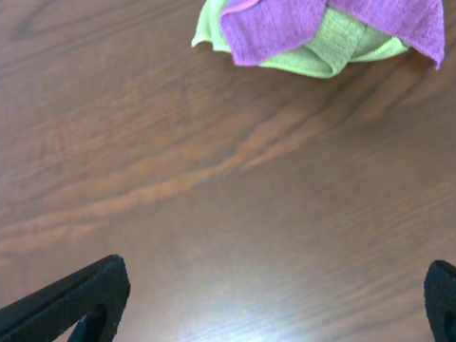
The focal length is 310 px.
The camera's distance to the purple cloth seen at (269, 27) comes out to 288 millimetres.
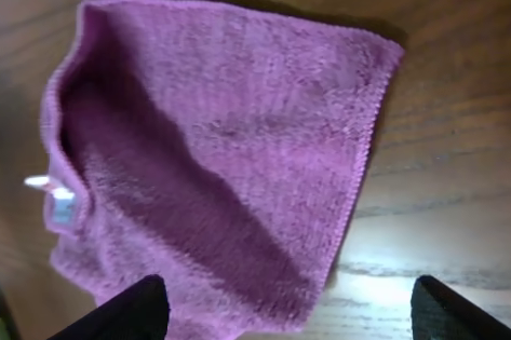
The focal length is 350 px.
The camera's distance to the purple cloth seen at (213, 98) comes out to 175 millimetres.
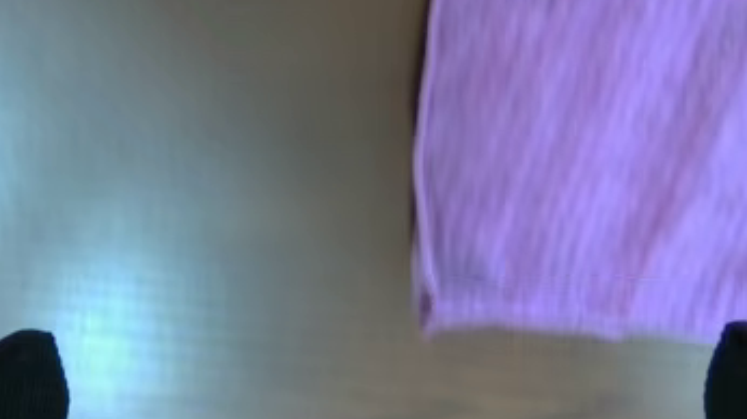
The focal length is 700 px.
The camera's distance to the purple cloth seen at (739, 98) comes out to 273 millimetres.
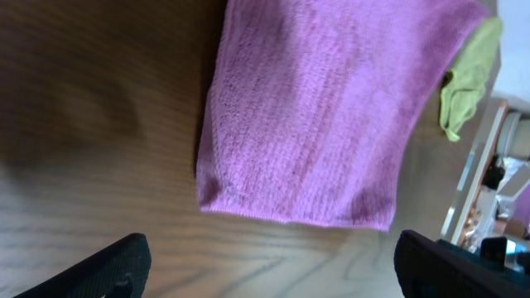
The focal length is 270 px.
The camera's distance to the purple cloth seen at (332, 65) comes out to 215 millimetres.
